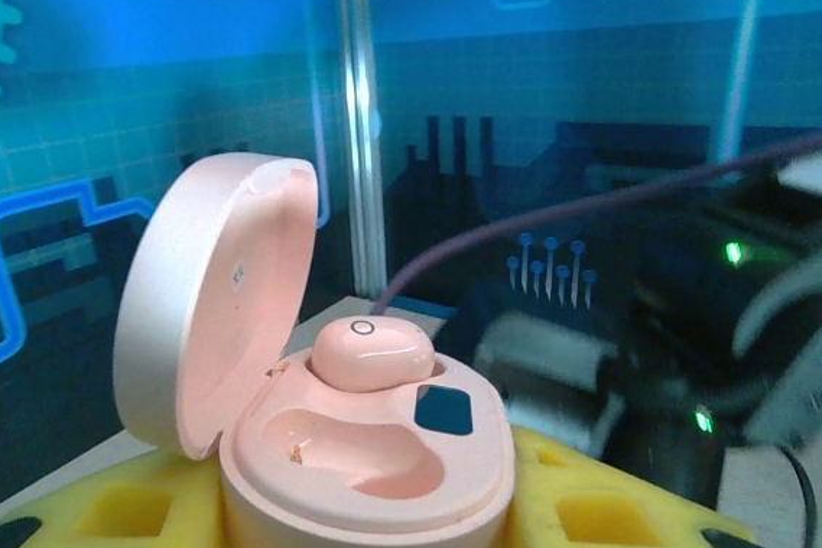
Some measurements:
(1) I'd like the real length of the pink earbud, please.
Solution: 0.8 inches.
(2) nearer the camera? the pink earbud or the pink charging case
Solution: The pink charging case.
